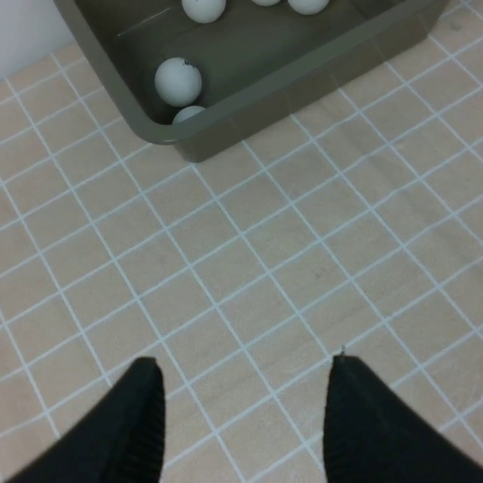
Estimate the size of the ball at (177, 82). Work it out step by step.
Physical span ~ 4.0 cm
Edge pixels: (160, 65), (194, 99)
Apparent span = sqrt((194 - 160)**2 + (99 - 65)**2) = 48 px
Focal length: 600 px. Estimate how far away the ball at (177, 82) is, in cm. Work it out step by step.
Depth = focal length * physical span / apparent span = 600 * 4.0 / 48 = 50.0 cm
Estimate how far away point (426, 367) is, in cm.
42.4
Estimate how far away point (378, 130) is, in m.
0.504
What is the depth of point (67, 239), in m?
0.494
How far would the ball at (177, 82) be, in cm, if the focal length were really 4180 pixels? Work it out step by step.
Depth = focal length * physical span / apparent span = 4180 * 4.0 / 48 = 348.3 cm
